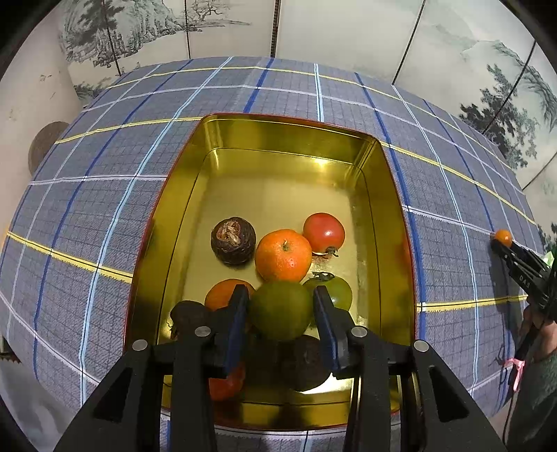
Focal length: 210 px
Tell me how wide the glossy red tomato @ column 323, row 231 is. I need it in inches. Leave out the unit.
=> 1.3
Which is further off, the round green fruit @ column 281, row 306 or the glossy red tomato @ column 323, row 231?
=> glossy red tomato
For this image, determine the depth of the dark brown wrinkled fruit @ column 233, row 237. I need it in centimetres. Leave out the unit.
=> 14.9
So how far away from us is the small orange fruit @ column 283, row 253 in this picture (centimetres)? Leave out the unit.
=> 13.8
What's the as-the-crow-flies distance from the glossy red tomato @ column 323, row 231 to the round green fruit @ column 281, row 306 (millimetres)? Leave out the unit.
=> 76
